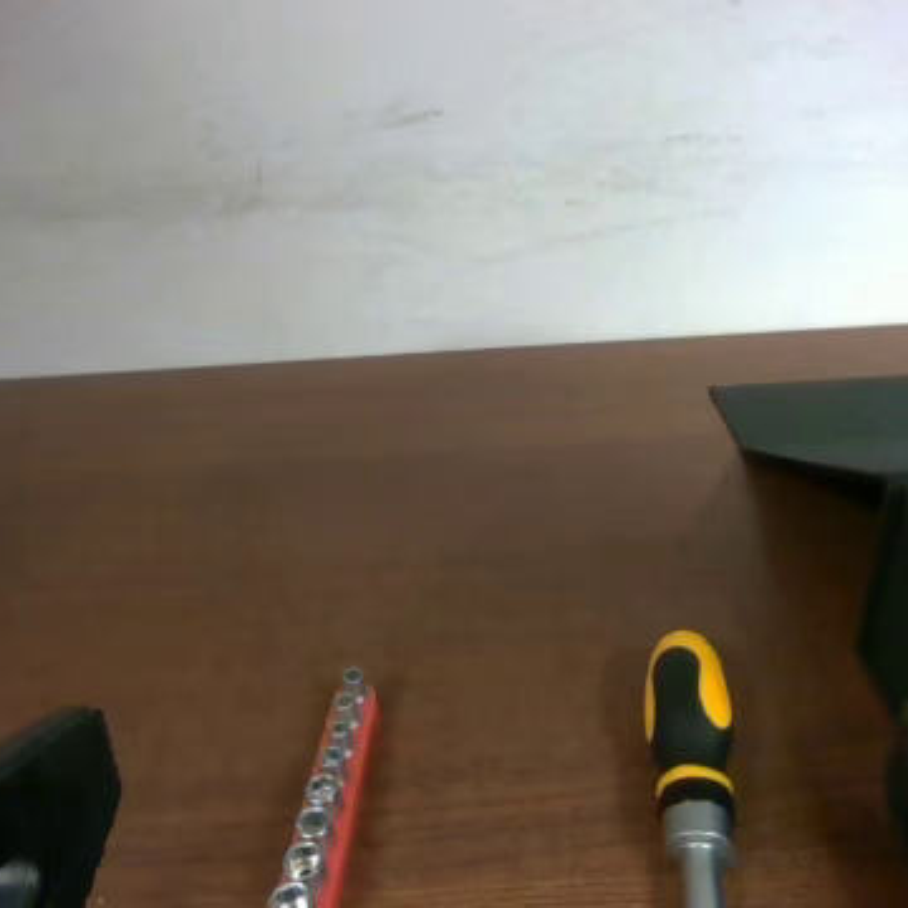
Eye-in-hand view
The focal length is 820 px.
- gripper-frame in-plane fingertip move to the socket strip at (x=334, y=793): 2.2 inches left, 5.7 inches down
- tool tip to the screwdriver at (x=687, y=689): 8.2 inches
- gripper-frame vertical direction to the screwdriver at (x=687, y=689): down
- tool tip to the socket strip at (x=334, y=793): 7.7 inches
